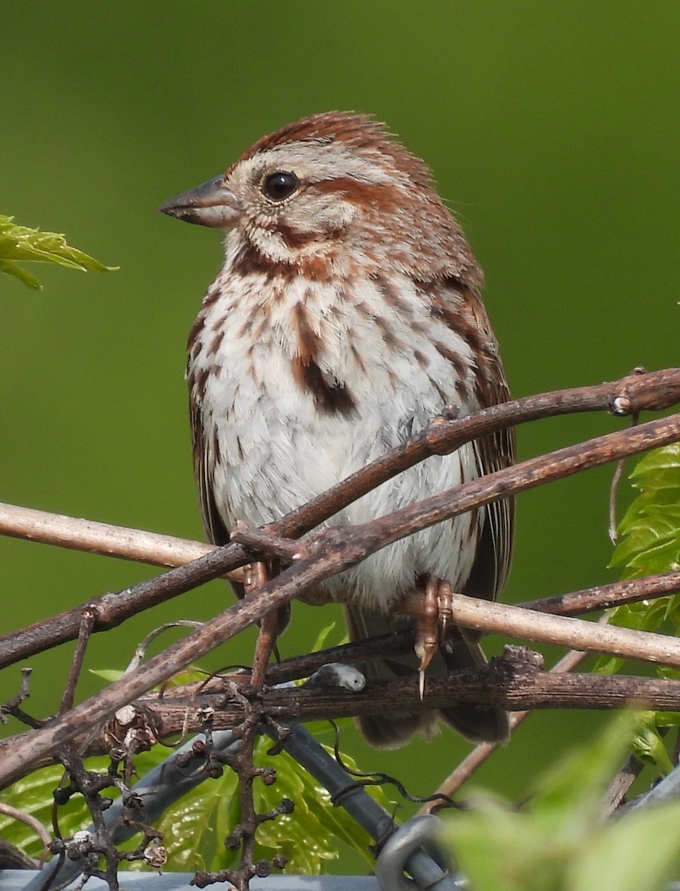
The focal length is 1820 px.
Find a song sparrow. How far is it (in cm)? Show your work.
Pixel: (349, 370)
Edges: (290, 125), (429, 726)
Span in pixels = √((429 − 290)² + (726 − 125)²) = 617 px
True span ≈ 11.5 cm
Depth = focal length × true span / span in pixels = 1820 × 11.5 / 617 = 33.9 cm
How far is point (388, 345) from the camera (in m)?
0.329
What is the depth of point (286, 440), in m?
0.328
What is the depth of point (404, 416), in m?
0.324
